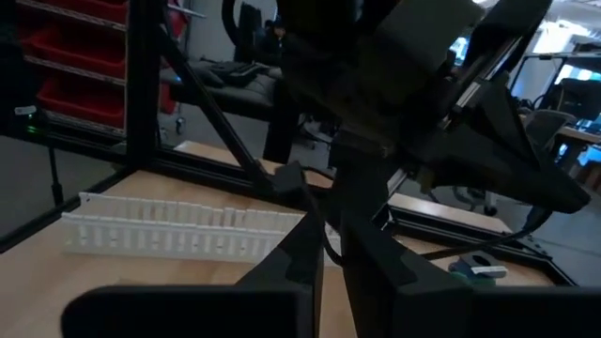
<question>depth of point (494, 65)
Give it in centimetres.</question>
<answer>18.7 cm</answer>
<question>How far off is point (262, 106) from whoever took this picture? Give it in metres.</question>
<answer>0.843 m</answer>
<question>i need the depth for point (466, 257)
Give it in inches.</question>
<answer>17.7 in</answer>
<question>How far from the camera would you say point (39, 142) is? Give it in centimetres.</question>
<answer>50.0 cm</answer>
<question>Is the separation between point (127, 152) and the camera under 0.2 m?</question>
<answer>No</answer>
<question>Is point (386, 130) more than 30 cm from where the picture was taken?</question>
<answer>No</answer>
